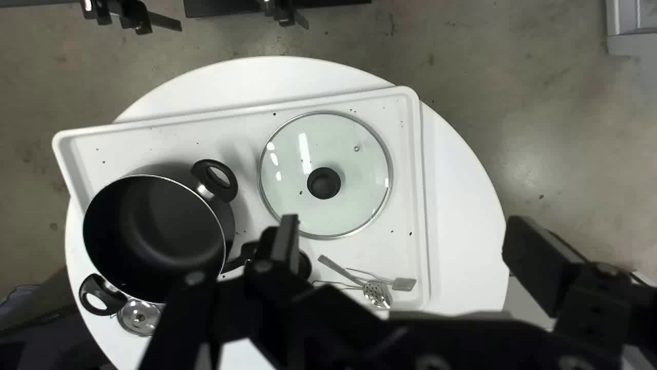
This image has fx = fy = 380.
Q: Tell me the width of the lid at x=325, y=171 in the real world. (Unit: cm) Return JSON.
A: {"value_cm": 24.6}
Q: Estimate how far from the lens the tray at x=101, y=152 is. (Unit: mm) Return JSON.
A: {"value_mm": 696}
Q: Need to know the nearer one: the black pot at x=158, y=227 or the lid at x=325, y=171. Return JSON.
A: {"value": "lid"}
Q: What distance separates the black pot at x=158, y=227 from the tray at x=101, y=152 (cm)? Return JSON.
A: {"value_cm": 17.5}
